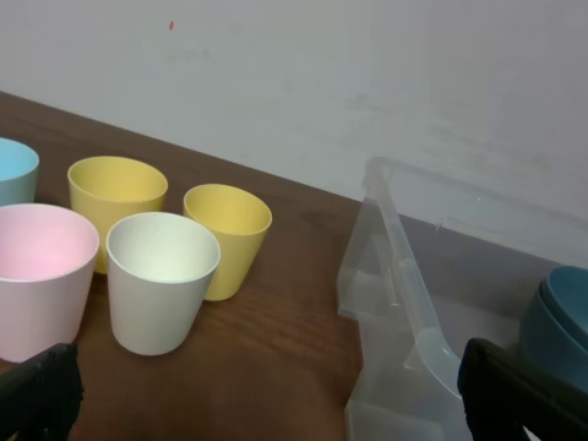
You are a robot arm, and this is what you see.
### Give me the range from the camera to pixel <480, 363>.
90 mm

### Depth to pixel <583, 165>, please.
591 mm

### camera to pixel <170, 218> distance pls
291 mm

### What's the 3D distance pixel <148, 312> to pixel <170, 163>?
354 mm

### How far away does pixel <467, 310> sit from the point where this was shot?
460 mm

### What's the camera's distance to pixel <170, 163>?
562 mm

